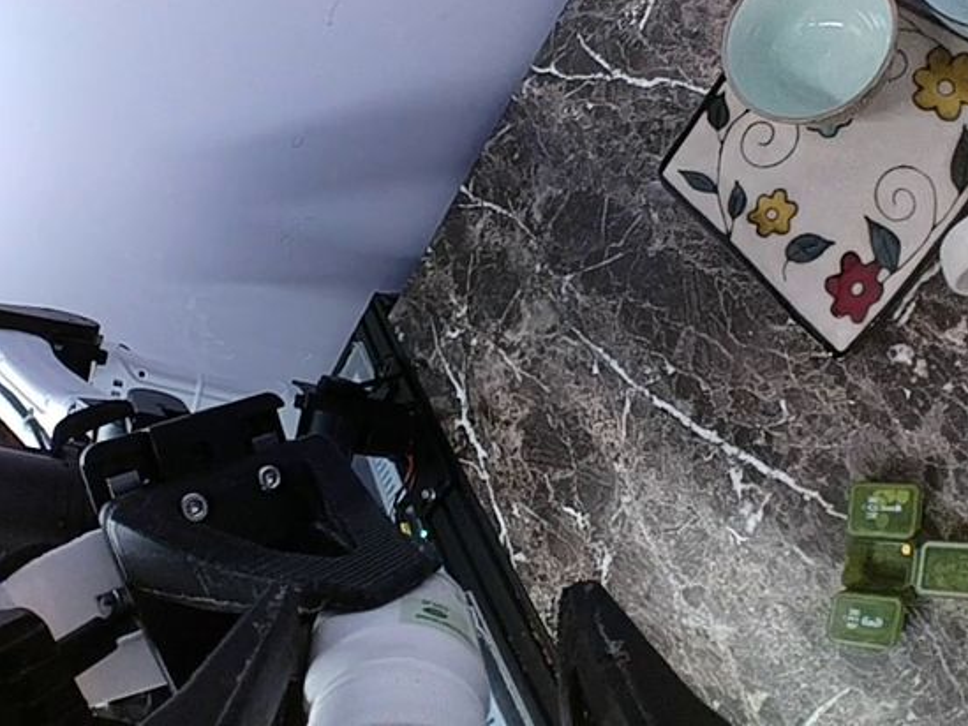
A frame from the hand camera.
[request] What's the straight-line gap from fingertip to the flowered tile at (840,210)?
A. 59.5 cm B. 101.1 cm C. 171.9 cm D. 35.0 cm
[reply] D.
